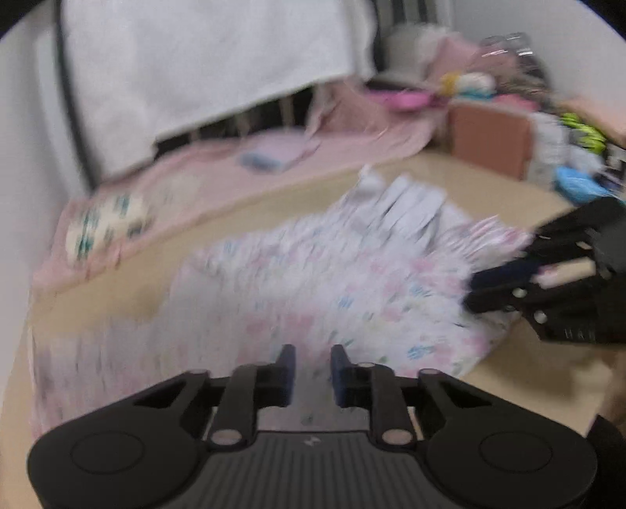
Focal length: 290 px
Guess how far pixel x=178, y=337 is from the lens. Answer in centimeters. Reply in plain English.
Answer: From where the picture was taken, pixel x=178, y=337 is about 22.0 centimeters away.
From where this photo was taken, how far away is pixel x=159, y=374, in centimeters? Reply in plain English.
Answer: Pixel x=159, y=374 is at a depth of 18.9 centimeters.
What's the camera's distance to pixel x=99, y=208, in centimeters? Reply in plain English.
Answer: Pixel x=99, y=208 has a depth from the camera of 35.3 centimeters.
How much distance lies between pixel x=497, y=181 and pixel x=99, y=208, point to point, in centimeters? Reply in plain English.
Answer: Pixel x=497, y=181 and pixel x=99, y=208 are 67.6 centimeters apart.
